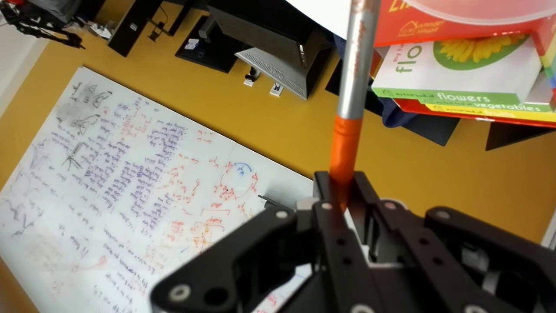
<question>camera to the spot at pixel (411, 254) distance pls
Report lengths in centimetres. Roughly is fine. Number only.</question>
<answer>9</answer>
<question>camera to the books at (404, 81) distance pls
Report lengths in centimetres. Roughly is fine. Number only.</question>
<answer>22</answer>
<question>camera to the pen at (355, 73) distance pls
Report lengths in centimetres. Roughly is fine. Number only.</question>
<answer>13</answer>
<question>camera to the spot at pixel (229, 258) distance pls
Report lengths in centimetres. Roughly is fine. Number only.</question>
<answer>10</answer>
<question>camera to the spot at pixel (285, 76) distance pls
Report lengths in centimetres. Roughly is fine. Number only.</question>
<answer>156</answer>
